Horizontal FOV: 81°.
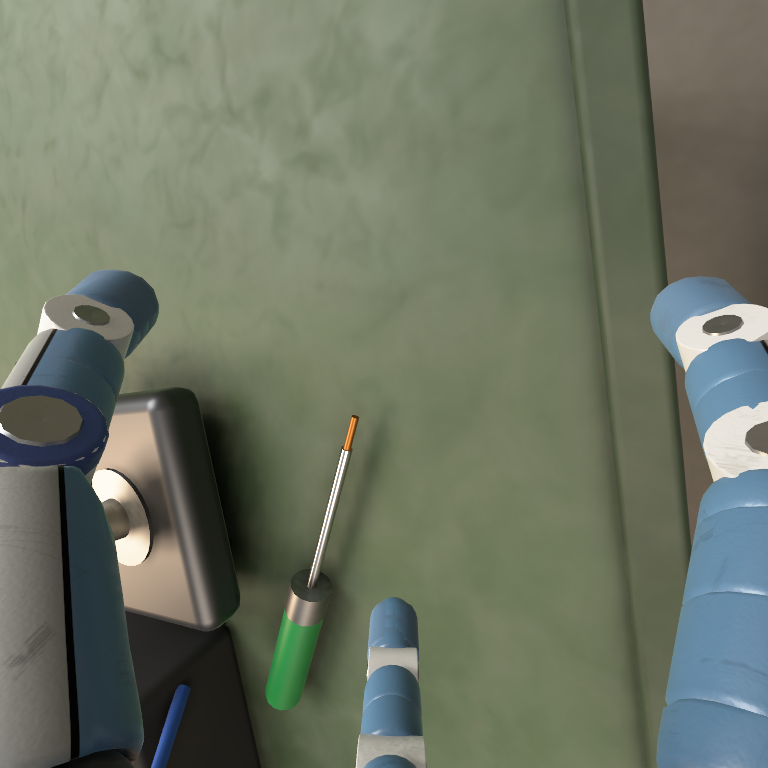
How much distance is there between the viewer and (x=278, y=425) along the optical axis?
28.9 centimetres

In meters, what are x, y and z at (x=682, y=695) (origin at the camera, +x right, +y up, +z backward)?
(0.032, -0.034, -0.048)

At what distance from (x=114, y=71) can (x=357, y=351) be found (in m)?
0.259

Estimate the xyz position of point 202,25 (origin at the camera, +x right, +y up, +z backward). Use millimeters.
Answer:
(-106, 209, -260)

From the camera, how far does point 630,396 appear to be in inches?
7.03

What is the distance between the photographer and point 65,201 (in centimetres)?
35.1

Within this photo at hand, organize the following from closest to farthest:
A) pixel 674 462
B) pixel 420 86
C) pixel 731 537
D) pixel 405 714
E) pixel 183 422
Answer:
pixel 731 537, pixel 405 714, pixel 674 462, pixel 420 86, pixel 183 422

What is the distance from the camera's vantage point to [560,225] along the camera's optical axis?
19.3 centimetres

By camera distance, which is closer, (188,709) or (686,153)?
(188,709)

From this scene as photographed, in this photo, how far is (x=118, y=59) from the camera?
296 millimetres

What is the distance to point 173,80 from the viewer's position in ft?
0.911

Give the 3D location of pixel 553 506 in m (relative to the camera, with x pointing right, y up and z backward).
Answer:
(0.082, -0.059, -0.216)

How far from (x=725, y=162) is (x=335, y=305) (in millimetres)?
858

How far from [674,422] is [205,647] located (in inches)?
13.34

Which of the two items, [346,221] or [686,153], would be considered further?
[686,153]

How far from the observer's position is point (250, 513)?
0.317 m

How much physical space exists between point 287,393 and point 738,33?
3.159 ft

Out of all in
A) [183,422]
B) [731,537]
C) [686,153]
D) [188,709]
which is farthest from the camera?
[686,153]

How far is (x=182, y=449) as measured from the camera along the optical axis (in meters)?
0.272

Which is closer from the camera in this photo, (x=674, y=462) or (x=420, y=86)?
(x=674, y=462)

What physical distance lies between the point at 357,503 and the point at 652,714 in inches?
6.70

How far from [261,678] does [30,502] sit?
0.362 metres

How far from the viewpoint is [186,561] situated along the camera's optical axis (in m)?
0.276
